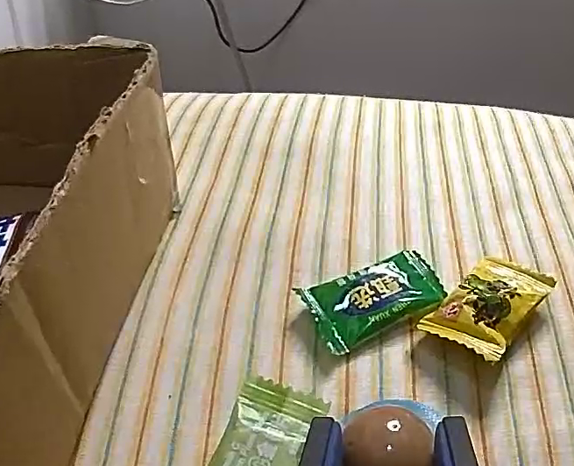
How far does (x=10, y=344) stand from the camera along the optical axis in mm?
98

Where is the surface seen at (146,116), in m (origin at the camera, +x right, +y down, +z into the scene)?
(-0.044, -0.036, 0.162)

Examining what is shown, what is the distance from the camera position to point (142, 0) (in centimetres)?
55.6

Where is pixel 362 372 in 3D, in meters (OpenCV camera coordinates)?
(0.021, 0.040, 0.148)

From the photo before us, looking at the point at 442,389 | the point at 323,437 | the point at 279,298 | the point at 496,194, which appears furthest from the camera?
the point at 496,194

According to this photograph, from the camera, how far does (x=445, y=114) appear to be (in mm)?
252

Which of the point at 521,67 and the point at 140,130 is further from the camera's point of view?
the point at 521,67

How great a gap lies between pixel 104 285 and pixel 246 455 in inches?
2.40

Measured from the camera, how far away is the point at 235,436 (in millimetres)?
132

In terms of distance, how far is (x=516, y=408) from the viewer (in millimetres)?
135

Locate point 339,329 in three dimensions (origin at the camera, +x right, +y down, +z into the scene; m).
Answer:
(0.015, 0.028, 0.156)

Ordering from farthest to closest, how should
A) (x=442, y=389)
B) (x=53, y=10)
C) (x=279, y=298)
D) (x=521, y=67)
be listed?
1. (x=521, y=67)
2. (x=53, y=10)
3. (x=279, y=298)
4. (x=442, y=389)

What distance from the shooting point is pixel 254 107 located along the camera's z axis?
0.845ft

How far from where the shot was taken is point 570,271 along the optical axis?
17.2 centimetres

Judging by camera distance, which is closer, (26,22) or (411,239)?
(411,239)

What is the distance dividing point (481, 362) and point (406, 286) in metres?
0.033

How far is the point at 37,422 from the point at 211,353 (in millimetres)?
59

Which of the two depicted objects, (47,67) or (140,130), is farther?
(47,67)

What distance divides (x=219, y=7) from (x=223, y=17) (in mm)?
12

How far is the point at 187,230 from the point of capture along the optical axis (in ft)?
0.645

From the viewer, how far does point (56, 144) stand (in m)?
0.206

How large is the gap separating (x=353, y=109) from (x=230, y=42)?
374 millimetres

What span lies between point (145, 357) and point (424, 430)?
0.086m
